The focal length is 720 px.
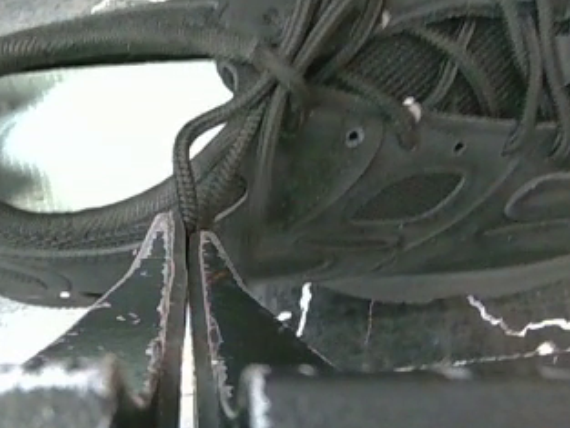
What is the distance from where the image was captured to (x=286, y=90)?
0.528 ft

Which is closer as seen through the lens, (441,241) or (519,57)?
(519,57)

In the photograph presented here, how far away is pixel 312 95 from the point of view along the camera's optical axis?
16.4cm

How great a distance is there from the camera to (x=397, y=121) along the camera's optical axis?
171 mm

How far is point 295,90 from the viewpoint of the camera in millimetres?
161

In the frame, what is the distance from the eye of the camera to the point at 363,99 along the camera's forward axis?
170 millimetres

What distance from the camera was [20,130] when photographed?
219 millimetres

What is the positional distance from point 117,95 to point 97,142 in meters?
0.016

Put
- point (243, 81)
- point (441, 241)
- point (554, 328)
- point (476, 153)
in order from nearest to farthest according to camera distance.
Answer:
point (243, 81) → point (476, 153) → point (441, 241) → point (554, 328)

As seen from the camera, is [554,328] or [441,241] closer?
[441,241]

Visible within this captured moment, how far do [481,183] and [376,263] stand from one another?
0.038m

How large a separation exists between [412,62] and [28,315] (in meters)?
0.174

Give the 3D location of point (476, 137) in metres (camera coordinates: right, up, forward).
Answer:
(0.047, 0.020, 0.185)

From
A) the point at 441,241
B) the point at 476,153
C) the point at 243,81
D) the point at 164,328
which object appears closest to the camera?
the point at 164,328

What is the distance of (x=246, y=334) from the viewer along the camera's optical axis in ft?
0.301

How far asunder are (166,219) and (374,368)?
5.49 inches

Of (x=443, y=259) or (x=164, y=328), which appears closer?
(x=164, y=328)

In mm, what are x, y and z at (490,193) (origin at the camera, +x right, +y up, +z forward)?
(54, 6, 198)

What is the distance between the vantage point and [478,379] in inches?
1.43

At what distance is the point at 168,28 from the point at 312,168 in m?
0.051

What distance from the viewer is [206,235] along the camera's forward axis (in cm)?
13.9

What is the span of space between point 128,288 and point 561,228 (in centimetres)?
15.3

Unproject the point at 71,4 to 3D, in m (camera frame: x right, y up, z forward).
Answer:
(-0.086, 0.085, 0.277)
